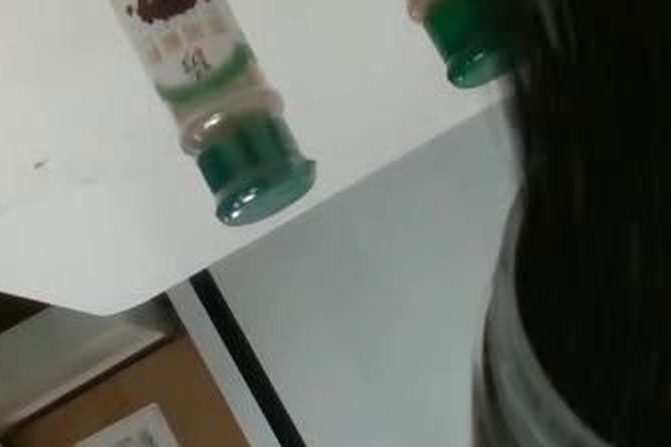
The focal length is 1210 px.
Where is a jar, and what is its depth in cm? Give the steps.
Location: (171, 5)
Opposite edges: (149, 75), (240, 28)
Size in the image = √((240 − 149)² + (75 − 28)²) = 102 px
Physical size ≈ 3.4 cm
Depth = focal length × physical size / size in the image = 1210 × 3.4 / 102 = 40.3 cm
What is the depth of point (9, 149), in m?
0.517
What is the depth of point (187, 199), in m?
0.692
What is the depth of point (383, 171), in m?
1.096
